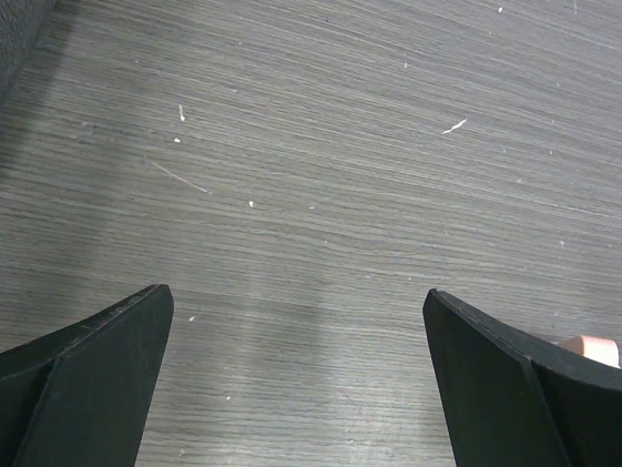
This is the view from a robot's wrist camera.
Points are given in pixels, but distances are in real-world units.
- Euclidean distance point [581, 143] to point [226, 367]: 31.6 centimetres
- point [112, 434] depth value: 10.2 centimetres
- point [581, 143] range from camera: 34.4 centimetres
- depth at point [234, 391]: 22.4 centimetres
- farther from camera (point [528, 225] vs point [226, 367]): point [528, 225]
